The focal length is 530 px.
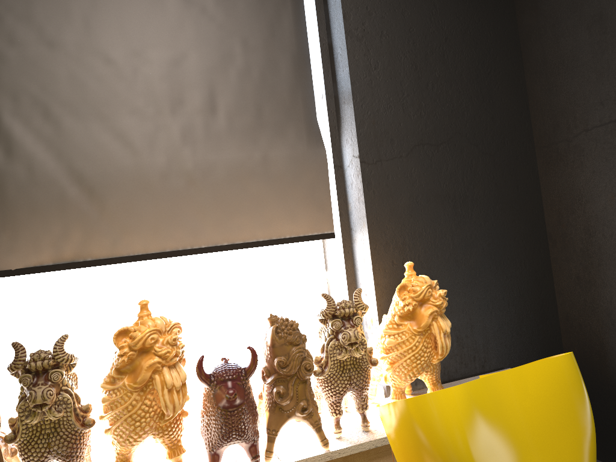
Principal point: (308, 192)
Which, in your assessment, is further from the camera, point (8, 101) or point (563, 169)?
point (563, 169)

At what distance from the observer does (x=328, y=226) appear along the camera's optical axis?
2775mm

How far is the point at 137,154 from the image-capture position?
97.5 inches

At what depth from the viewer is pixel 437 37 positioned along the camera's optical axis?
2.87 metres

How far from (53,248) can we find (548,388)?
200 centimetres

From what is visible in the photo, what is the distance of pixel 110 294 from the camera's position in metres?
2.64

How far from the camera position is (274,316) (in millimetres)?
2004

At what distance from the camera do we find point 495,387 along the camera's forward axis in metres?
1.58

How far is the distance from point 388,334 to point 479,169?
3.83ft

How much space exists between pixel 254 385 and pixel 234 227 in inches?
35.2

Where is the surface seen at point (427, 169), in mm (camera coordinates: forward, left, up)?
(2761, -620, 120)

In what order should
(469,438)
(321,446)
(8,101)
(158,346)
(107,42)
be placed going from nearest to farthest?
(469,438), (158,346), (321,446), (8,101), (107,42)

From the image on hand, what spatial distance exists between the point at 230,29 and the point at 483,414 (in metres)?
2.09

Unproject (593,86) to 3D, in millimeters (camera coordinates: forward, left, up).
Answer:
(2631, -1411, 522)

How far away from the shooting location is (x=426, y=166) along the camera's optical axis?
276cm

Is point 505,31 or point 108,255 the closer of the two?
point 108,255

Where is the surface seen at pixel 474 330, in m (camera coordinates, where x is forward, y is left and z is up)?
(2.76, -0.86, -0.72)

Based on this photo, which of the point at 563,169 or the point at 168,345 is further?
the point at 563,169

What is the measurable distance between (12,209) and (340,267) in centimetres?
157

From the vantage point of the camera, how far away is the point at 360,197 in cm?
266

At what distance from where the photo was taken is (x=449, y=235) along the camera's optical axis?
2766 millimetres

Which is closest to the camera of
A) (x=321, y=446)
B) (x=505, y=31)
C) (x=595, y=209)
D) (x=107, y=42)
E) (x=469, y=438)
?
(x=469, y=438)

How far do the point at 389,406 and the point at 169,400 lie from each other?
0.72 m
